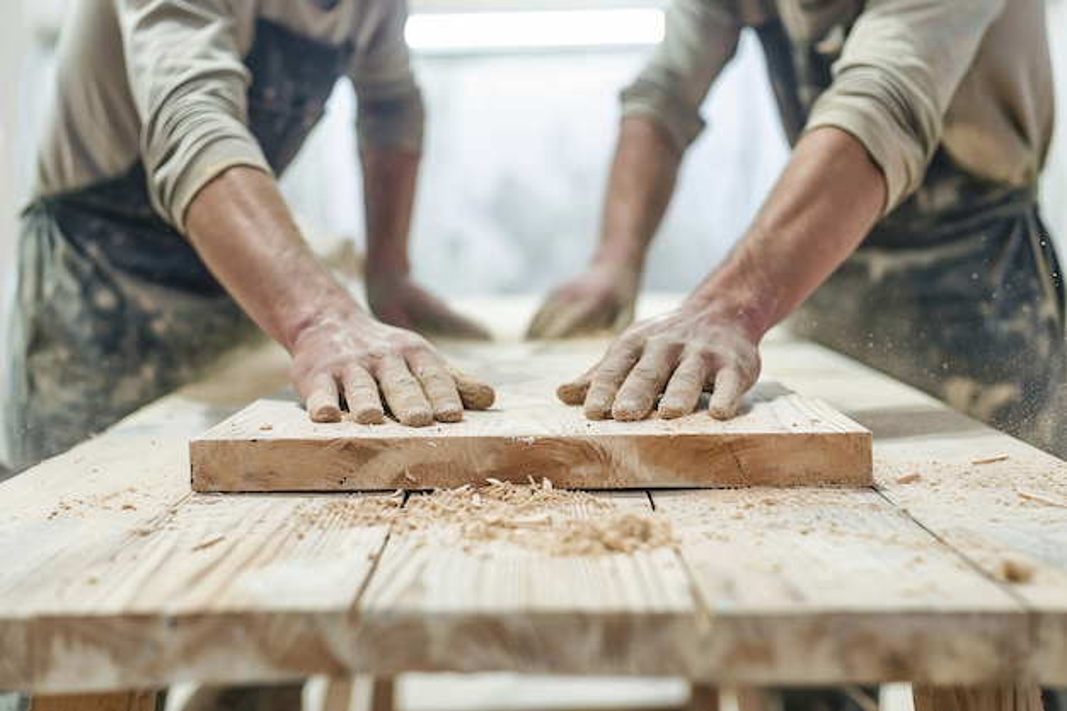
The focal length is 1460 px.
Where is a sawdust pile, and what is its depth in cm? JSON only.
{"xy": [515, 520], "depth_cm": 86.4}
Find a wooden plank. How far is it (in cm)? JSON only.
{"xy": [537, 444], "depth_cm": 93.0}
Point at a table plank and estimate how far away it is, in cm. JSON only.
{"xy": [837, 592], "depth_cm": 76.6}
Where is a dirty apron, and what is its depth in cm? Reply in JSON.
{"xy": [941, 282], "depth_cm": 131.1}
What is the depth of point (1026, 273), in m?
1.204
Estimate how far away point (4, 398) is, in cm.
128.8
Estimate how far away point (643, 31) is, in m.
1.547
